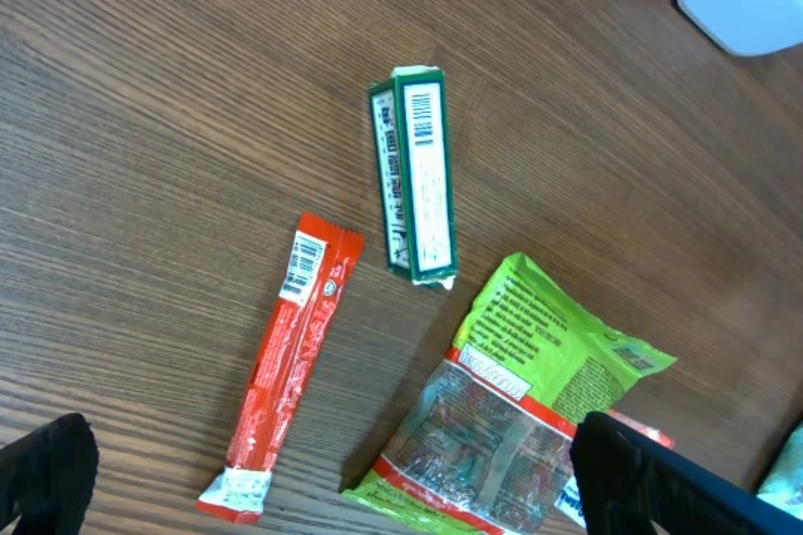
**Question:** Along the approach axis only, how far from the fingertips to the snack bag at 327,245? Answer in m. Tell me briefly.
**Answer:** 0.148 metres.

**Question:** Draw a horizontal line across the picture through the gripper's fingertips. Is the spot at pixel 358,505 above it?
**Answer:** No.

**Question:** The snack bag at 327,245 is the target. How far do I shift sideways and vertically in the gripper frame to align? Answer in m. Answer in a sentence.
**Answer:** Shift 0.005 metres to the left and 0.022 metres down.

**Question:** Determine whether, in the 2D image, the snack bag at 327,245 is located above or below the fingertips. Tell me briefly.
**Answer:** In the 2D image, the snack bag at 327,245 is above the fingertips.

